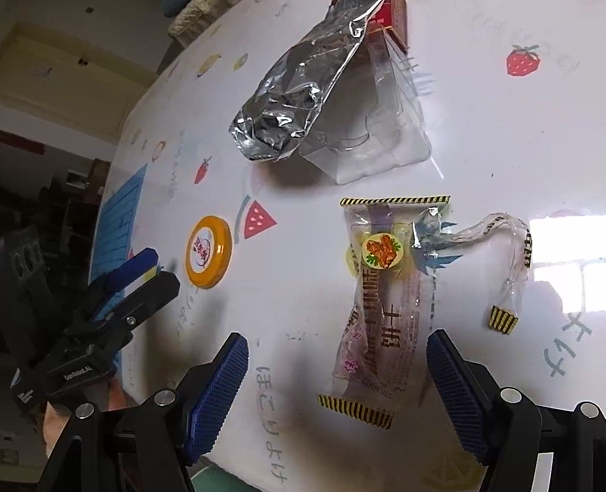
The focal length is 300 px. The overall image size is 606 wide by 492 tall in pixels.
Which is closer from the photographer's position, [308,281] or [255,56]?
[308,281]

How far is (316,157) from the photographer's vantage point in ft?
0.505

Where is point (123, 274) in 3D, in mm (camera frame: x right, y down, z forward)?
(-165, 24, 239)

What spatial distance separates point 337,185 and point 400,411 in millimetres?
130

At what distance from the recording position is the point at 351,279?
0.513ft

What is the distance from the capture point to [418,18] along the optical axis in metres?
0.162

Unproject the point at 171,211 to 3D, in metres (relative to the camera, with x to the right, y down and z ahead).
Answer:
(-0.152, -0.041, 0.322)

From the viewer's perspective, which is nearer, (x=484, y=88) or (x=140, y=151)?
(x=484, y=88)

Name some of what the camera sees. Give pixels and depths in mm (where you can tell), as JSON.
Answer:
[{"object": "clear plastic tray", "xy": [381, 137]}, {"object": "crumpled silver foil bag", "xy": [303, 79], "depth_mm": 142}, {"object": "small red box", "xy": [392, 10], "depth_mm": 150}]

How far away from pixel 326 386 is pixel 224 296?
109 mm

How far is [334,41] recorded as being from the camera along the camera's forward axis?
12.9 centimetres

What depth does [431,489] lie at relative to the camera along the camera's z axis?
0.331 feet

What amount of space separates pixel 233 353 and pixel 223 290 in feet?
0.435

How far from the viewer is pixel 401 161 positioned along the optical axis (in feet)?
0.487

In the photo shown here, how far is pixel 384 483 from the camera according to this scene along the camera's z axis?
117mm

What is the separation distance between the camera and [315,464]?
146 millimetres

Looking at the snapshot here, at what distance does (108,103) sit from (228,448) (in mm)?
3175
